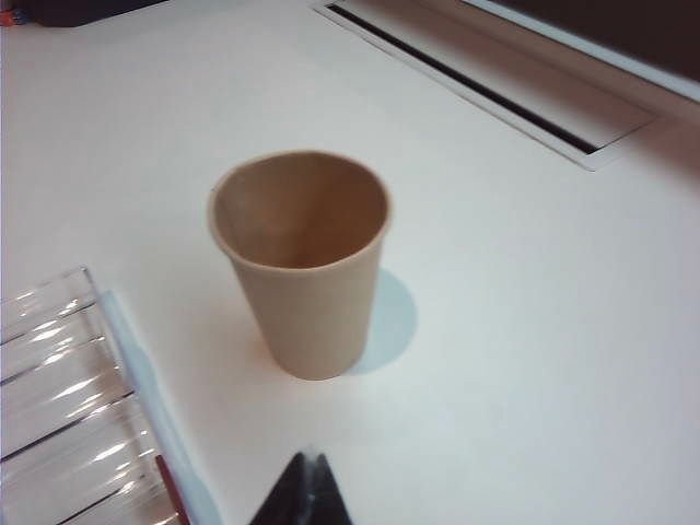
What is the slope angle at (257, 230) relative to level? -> 85 degrees
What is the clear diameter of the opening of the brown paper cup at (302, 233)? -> 6.8 cm
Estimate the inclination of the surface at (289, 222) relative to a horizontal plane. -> 85 degrees
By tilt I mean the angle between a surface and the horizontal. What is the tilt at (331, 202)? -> 82 degrees
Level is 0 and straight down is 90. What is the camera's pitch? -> 47 degrees
